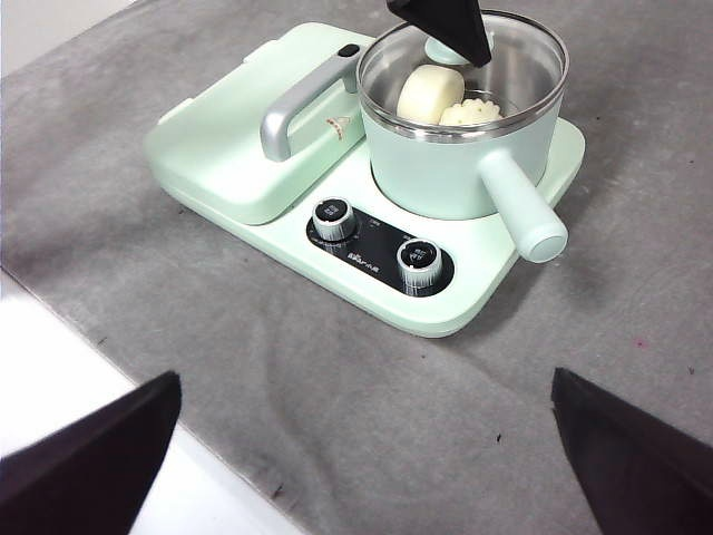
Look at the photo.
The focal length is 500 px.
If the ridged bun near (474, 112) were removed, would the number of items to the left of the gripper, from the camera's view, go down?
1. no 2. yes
1
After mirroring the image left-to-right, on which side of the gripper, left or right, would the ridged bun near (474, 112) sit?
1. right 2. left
2
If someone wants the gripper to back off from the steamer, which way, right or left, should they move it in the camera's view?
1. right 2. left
2
